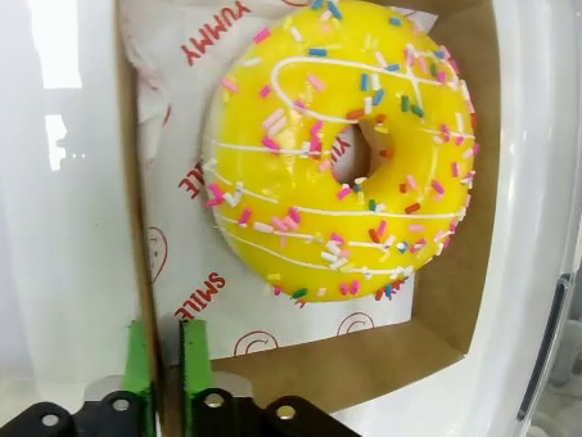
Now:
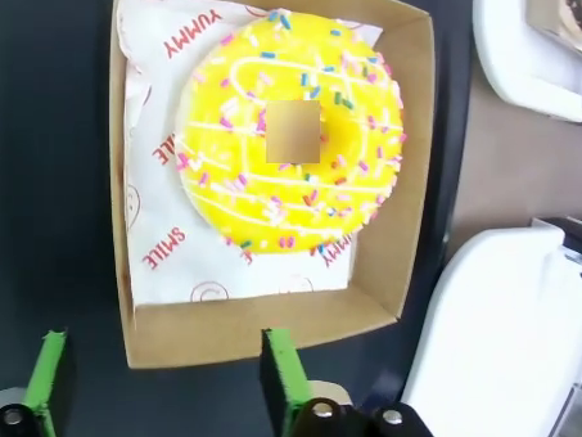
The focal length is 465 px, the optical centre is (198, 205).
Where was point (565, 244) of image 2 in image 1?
out of view
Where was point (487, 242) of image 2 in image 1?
out of view
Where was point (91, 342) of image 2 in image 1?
out of view
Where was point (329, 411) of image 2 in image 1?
on the gripper
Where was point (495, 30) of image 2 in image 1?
out of view
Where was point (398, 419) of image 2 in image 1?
on the gripper
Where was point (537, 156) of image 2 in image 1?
out of view
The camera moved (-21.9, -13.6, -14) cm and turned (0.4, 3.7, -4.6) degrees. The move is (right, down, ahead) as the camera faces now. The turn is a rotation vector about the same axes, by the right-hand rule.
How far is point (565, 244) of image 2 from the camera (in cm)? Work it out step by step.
In image 1: out of view, so can't triangulate
Depth by eye ≈ 25.3 cm
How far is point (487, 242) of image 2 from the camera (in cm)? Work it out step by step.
In image 1: out of view, so can't triangulate
Depth by eye ≈ 23.2 cm
